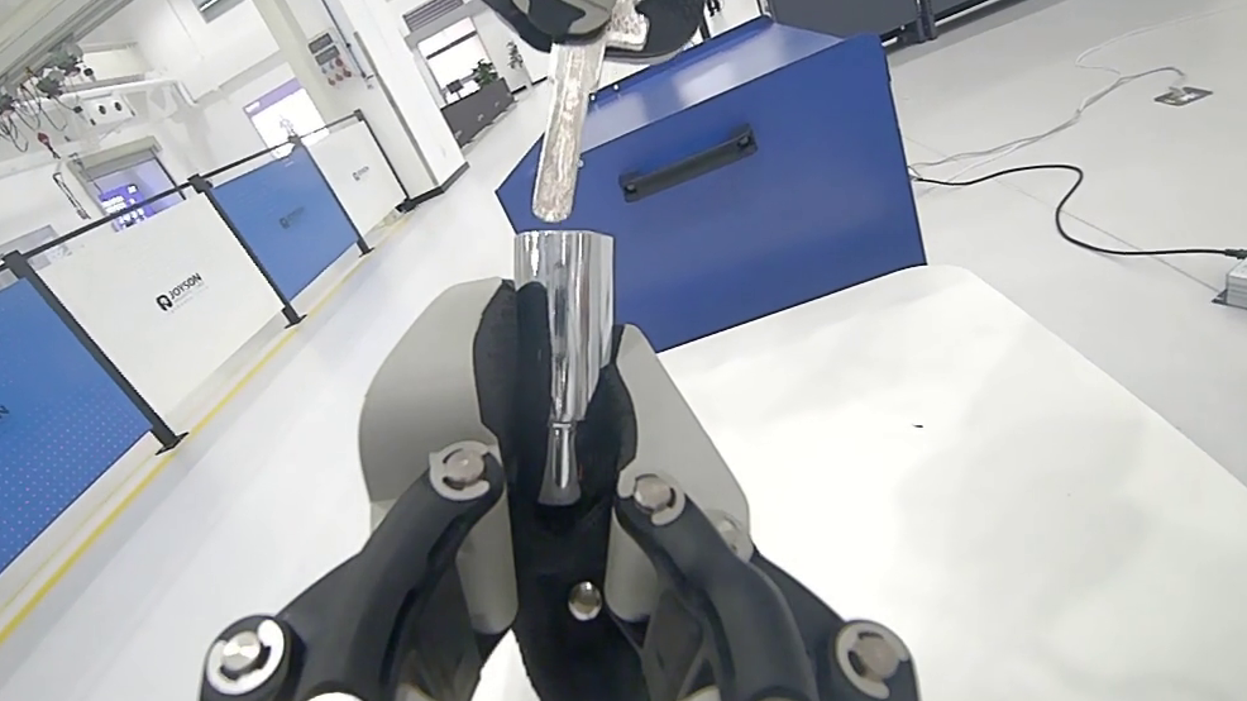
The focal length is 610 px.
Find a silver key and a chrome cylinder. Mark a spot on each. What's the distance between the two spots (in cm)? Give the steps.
Silver key: pixel (579, 65), depth ~ 11.8 cm
Chrome cylinder: pixel (574, 263), depth ~ 11.3 cm
Offset in the image plane ~ 4.0 cm
Depth offset = 11.8 - 11.3 = 0.5 cm
Total distance = sqrt(offset in the image plane**2 + depth offset**2) = sqrt(4.0**2 + 0.5**2) = 4.0 cm
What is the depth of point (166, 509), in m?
2.463
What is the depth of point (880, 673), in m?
0.069
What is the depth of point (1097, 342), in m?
1.180
